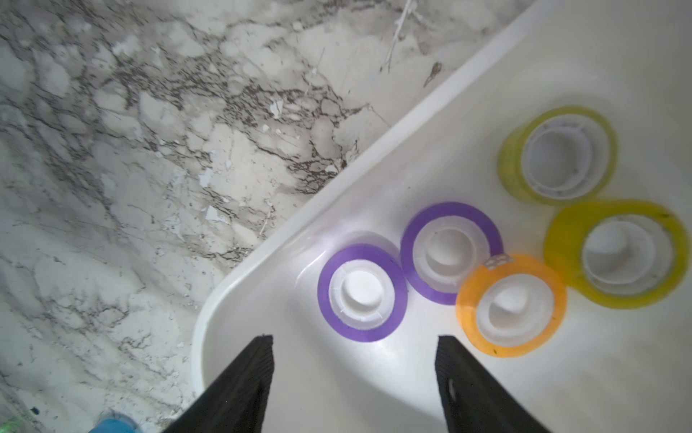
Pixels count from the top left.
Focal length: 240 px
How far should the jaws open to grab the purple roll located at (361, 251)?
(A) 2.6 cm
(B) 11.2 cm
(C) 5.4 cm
(C)
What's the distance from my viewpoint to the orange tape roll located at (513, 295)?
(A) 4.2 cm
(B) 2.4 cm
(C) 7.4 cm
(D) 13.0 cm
(D)
